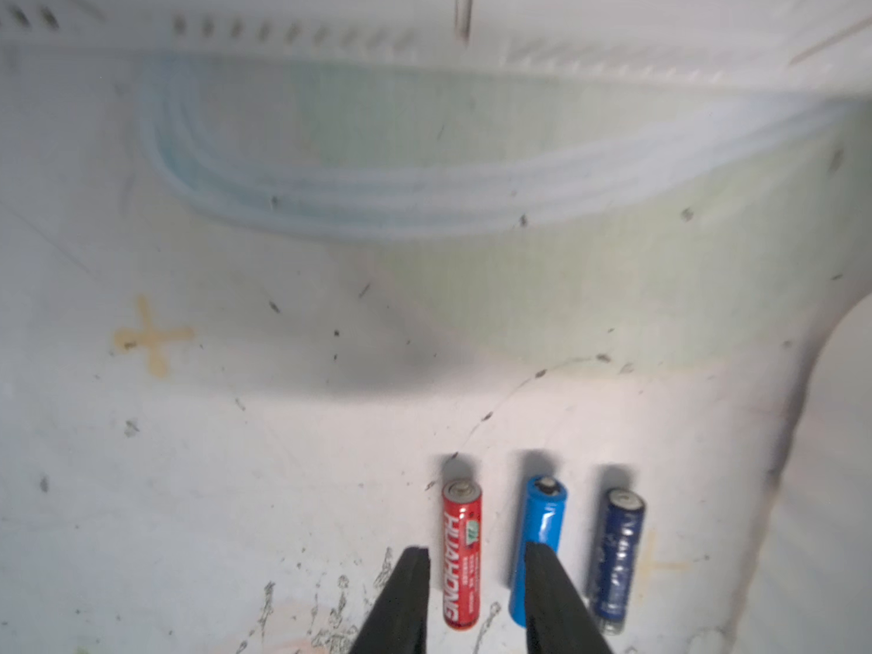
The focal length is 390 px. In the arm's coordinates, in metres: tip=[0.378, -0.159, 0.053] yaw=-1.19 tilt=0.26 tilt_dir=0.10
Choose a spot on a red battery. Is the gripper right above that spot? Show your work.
Red battery: at (459, 491)
Where the gripper would land: (469, 453)
Offset right in the picture ≈ -0.004 m
Offset up in the picture ≈ -0.009 m
Picture right, in the arm's axes = (cos(yaw), sin(yaw)) = (cos(-1.19), sin(-1.19)) = (0.372, -0.928)
Picture up, in the arm's axes = (-sin(yaw), cos(yaw)) = (0.928, 0.372)
Move = offset right * picture right + offset up * picture up = -0.004 * (0.372, -0.928) + (-0.009) * (0.928, 0.372) = (-0.010, 0.000) m
Goal = tip + move = (0.378, -0.159) + (-0.010, 0.000) = (0.368, -0.159) m
Length of the move = sqrt((-0.010)^2 + 0.000^2) = 0.010 m
Lined up (within 0.02 m)? 0.010 < 0.02, so yes
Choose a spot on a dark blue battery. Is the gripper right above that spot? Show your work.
Dark blue battery: at (623, 516)
Where the gripper would land: (469, 453)
Offset right in the picture ≈ 0.050 m
Offset up in the picture ≈ -0.017 m
Picture right, in the arm's axes = (cos(yaw), sin(yaw)) = (cos(-1.19), sin(-1.19)) = (0.372, -0.928)
Picture up, in the arm's axes = (-sin(yaw), cos(yaw)) = (0.928, 0.372)
Move = offset right * picture right + offset up * picture up = 0.050 * (0.372, -0.928) + (-0.017) * (0.928, 0.372) = (0.003, -0.053) m
Goal = tip + move = (0.378, -0.159) + (0.003, -0.053) = (0.381, -0.212) m
Length of the move = sqrt(0.003^2 + (-0.053)^2) = 0.053 m
Lined up (within 0.02 m)? 0.053 >= 0.02, so no
